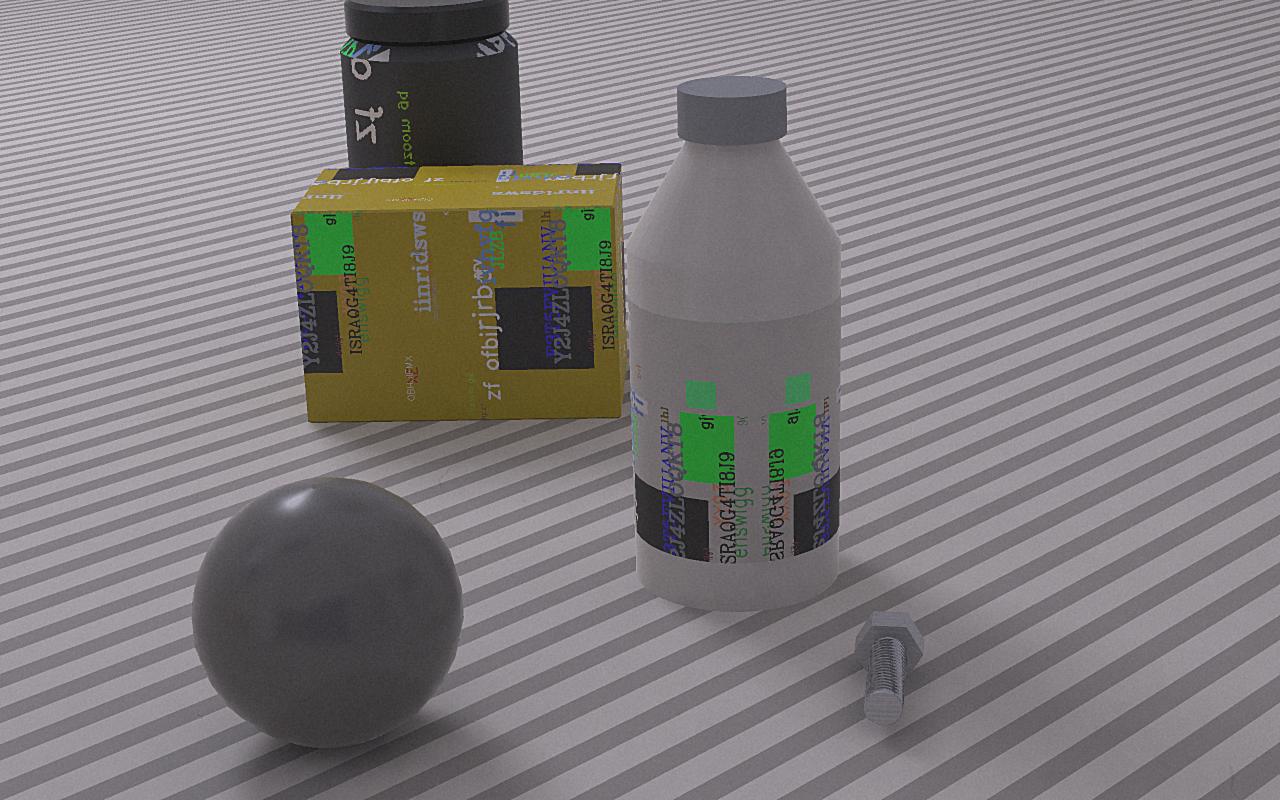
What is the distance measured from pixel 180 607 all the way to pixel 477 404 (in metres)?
0.17

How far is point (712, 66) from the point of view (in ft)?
4.48

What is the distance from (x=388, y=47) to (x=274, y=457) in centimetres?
17.4

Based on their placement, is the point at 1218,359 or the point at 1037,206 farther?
the point at 1037,206

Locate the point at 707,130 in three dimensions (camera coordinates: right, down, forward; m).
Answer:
(0.018, -0.072, 0.555)

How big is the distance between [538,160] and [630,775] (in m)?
0.66

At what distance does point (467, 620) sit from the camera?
0.58 metres

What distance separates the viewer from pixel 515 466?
0.69 metres

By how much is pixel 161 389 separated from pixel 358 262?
11.1cm

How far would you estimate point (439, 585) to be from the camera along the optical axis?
499mm

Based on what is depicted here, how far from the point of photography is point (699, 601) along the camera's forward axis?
1.924ft

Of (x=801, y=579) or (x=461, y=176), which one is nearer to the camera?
(x=801, y=579)

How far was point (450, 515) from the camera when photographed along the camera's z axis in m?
0.66

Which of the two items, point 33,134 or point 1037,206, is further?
point 33,134

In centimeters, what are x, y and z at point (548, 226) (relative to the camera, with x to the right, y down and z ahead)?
(-3.2, -6.0, 71.3)

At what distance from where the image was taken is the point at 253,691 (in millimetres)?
489

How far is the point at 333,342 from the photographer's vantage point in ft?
2.39

